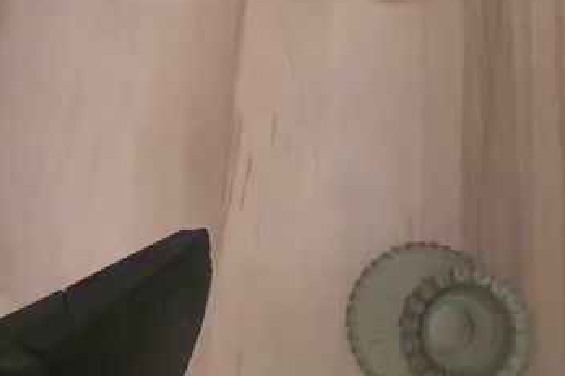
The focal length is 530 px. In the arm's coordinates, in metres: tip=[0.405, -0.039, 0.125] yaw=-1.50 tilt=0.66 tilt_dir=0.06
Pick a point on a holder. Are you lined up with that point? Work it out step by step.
Holder: at (437, 324)
Spot straight below the gripper: (378, 285)
Gap right in the picture: about 0.013 m
Gap up in the picture: about -0.016 m
Picture right, in the arm's axes = (cos(yaw), sin(yaw)) = (cos(-1.50), sin(-1.50)) = (0.071, -0.997)
Picture up, in the arm's axes = (-sin(yaw), cos(yaw)) = (0.997, 0.071)
Move = gap right * picture right + gap up * picture up = 0.013 * (0.071, -0.997) + (-0.016) * (0.997, 0.071) = (-0.015, -0.014) m
Goal = tip + move = (0.405, -0.039) + (-0.015, -0.014) = (0.390, -0.053) m
Length of the move = sqrt((-0.015)^2 + (-0.014)^2) = 0.021 m
Lined up (within 0.02 m)? 0.021 >= 0.02, so no
